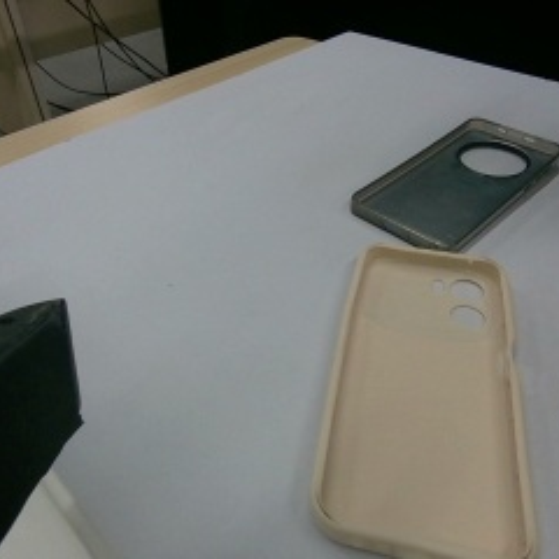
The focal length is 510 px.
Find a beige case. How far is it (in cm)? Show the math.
Pixel: (422, 406)
Edges: (327, 401), (520, 401)
Apparent span = 520 - 327 = 193 px
True span ≈ 8.8 cm
Depth = focal length * true span / apparent span = 510 * 8.8 / 193 = 23.3 cm
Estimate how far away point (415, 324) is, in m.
0.271
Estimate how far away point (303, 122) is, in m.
0.450
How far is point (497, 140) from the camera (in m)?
0.408
